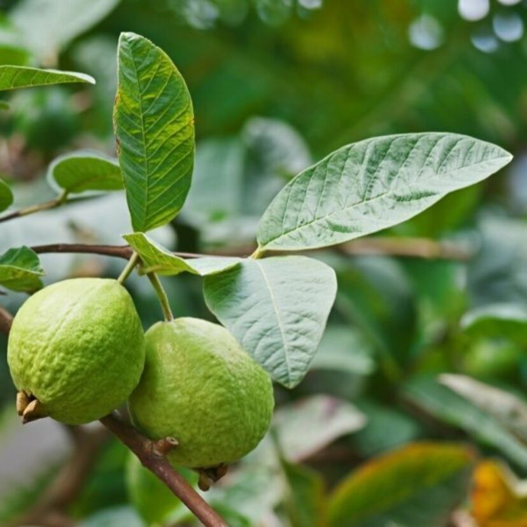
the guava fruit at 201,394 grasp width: 2.6 inches
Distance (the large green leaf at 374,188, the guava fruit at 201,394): 4.4 inches
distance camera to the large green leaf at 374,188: 22.1 inches
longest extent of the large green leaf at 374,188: 4.2 inches
